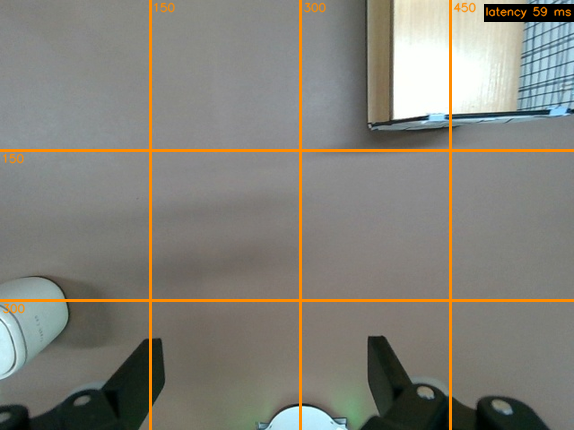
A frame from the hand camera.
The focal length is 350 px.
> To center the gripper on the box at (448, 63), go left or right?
The lateral correction needed for the box at (448, 63) is to the right.
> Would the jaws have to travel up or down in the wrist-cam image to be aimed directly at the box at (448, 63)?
Seen from the hand camera, aiming at the box at (448, 63) calls for a shift up.
